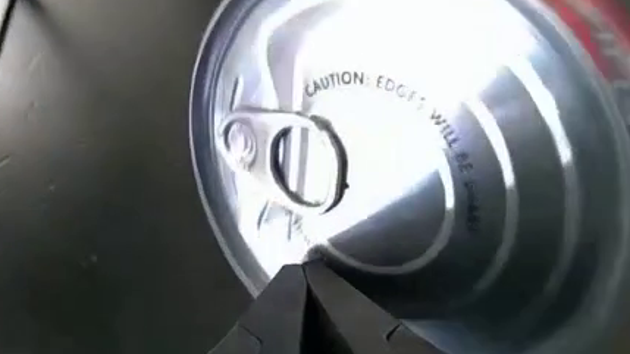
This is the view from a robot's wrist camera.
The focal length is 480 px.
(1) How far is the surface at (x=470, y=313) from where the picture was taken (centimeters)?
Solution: 9.7 centimeters.
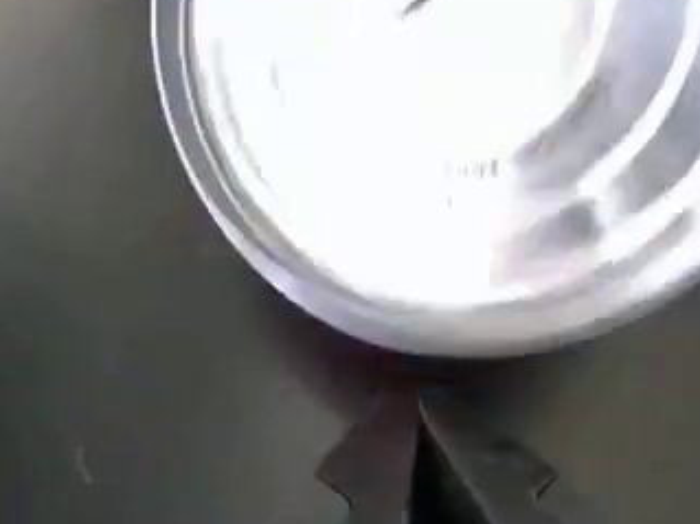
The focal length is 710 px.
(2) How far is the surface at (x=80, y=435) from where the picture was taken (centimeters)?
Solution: 11.1 centimeters.
